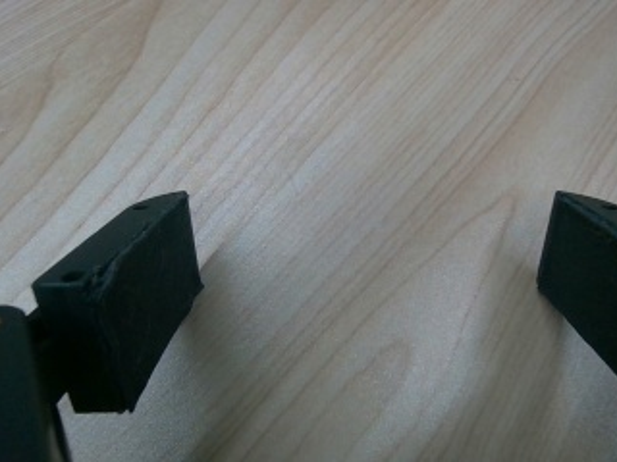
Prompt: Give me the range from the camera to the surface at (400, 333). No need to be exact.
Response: About 11 centimetres

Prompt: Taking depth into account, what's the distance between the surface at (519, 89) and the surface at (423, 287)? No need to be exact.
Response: About 8 centimetres

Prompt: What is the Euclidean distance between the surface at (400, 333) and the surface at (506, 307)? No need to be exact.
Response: About 3 centimetres

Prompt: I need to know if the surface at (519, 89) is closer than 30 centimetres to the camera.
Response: Yes

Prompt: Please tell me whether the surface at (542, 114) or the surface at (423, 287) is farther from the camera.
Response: The surface at (542, 114)

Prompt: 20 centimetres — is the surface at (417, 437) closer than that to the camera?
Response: Yes

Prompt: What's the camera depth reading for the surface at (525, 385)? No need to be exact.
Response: About 11 centimetres

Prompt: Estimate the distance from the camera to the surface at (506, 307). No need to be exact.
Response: About 11 centimetres

